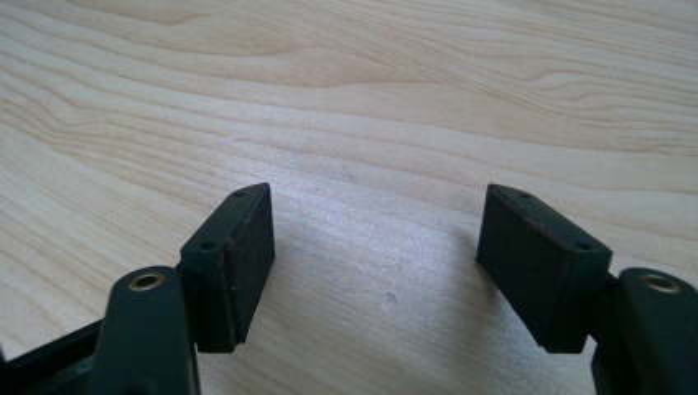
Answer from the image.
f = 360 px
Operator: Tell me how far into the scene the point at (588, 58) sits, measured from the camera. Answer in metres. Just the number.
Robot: 0.145
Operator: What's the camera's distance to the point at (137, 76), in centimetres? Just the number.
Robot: 14.0
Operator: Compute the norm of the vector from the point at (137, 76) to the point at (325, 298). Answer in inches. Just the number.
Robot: 4.5
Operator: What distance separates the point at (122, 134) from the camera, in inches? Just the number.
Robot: 5.0
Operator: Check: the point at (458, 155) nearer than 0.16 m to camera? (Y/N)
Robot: Y
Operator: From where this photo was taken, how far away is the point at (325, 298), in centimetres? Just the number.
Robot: 9.9
